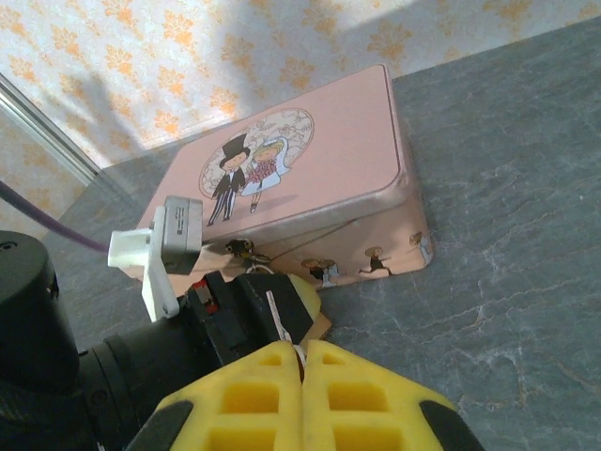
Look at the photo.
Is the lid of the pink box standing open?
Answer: No, the lid is closed.
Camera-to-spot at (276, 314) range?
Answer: The scene depth at the spot at (276, 314) is 21 cm.
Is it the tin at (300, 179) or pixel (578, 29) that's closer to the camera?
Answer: When the tin at (300, 179) and pixel (578, 29) are compared by distance to the camera, the closer is the tin at (300, 179).
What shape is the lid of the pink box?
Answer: Rectangular with rounded corners
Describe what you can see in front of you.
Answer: A pink box decorated with cartoon figures sits on a dark grey, marble-patterned surface, with an orange-and-white floral backdrop behind it. Yellow gripper fingers are at the bottom of the view, and a black robotic arm with a small camera-like module reaches in from the left.
